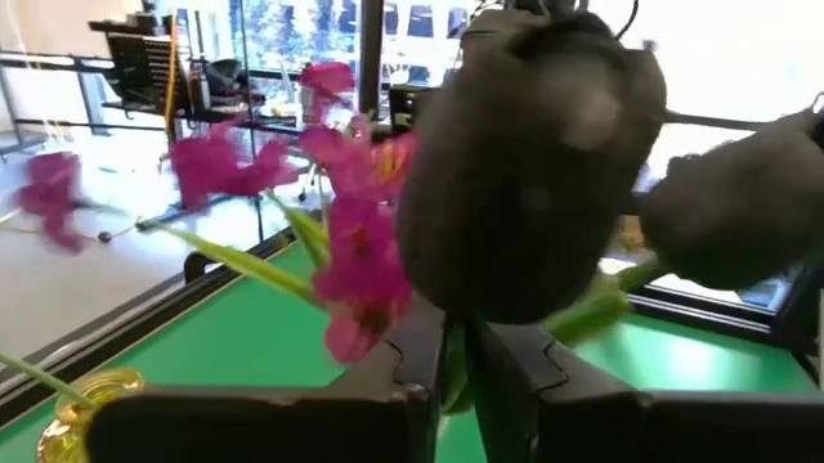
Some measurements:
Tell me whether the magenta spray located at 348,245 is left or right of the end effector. My answer: left.
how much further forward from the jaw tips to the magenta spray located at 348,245 0.6 cm ahead.
